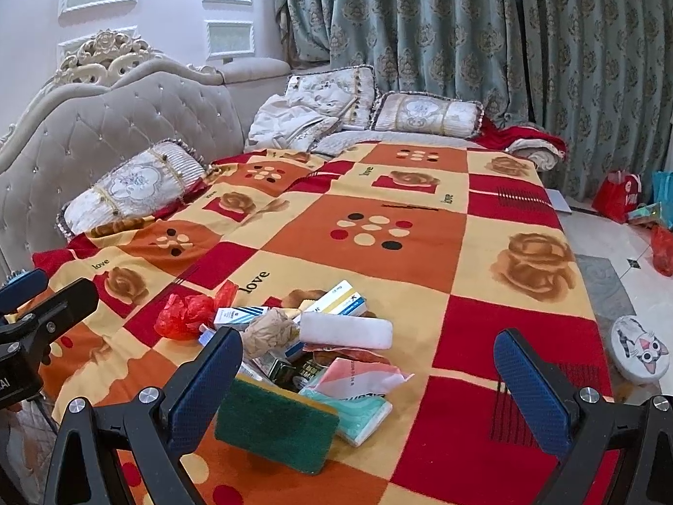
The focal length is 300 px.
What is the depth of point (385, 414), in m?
0.244
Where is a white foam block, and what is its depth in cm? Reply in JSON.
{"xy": [346, 331], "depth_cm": 26.9}
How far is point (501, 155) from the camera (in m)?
0.974
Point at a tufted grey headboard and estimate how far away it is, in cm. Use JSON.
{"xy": [208, 109], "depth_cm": 131.0}
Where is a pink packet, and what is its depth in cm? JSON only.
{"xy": [346, 379], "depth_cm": 23.6}
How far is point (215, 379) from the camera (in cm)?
8.4
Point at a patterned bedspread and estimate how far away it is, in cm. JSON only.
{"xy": [454, 247], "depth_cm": 50.2}
